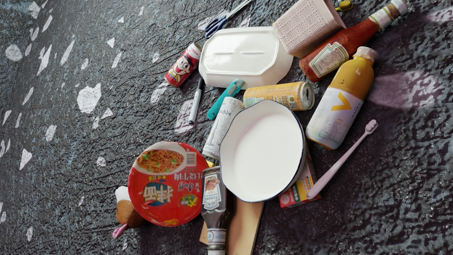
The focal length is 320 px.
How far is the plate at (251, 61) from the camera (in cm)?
78.6
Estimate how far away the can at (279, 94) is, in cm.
68.7
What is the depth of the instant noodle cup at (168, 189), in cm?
76.5
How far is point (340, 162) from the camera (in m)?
0.559
